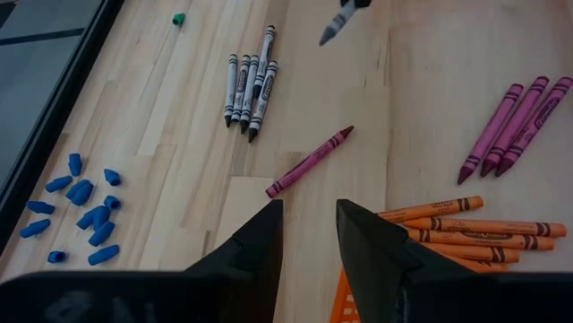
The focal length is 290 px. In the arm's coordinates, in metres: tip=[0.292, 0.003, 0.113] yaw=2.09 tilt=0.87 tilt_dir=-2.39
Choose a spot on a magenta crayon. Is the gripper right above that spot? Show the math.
Magenta crayon: pixel (320, 152)
Where the gripper would land: (345, 264)
Offset right in the image ≈ -0.012 m
Offset up in the image ≈ 0.088 m
Image right, in the arm's axes = (cos(yaw), sin(yaw)) = (cos(2.09), sin(2.09)) = (-0.496, 0.868)
Image up, in the arm's axes = (-sin(yaw), cos(yaw)) = (-0.868, -0.496)
Move = offset right × image right + offset up × image up = -0.012 × (-0.496, 0.868) + 0.088 × (-0.868, -0.496) = (-0.070, -0.054) m
Goal = tip + move = (0.292, 0.003) + (-0.070, -0.054) = (0.222, -0.051) m
Length of the move = √((-0.070)² + (-0.054)²) = 0.088 m
Lined up (within 0.02 m)? 0.088 ≥ 0.02, so no
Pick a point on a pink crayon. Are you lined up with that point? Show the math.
Pink crayon: pixel (517, 120)
Where the gripper would land: (345, 264)
Offset right in the image ≈ 0.133 m
Offset up in the image ≈ 0.092 m
Image right, in the arm's axes = (cos(yaw), sin(yaw)) = (cos(2.09), sin(2.09)) = (-0.496, 0.868)
Image up, in the arm's axes = (-sin(yaw), cos(yaw)) = (-0.868, -0.496)
Move = offset right × image right + offset up × image up = 0.133 × (-0.496, 0.868) + 0.092 × (-0.868, -0.496) = (-0.146, 0.070) m
Goal = tip + move = (0.292, 0.003) + (-0.146, 0.070) = (0.146, 0.073) m
Length of the move = √((-0.146)² + 0.070²) = 0.162 m
Lined up (within 0.02 m)? 0.162 ≥ 0.02, so no
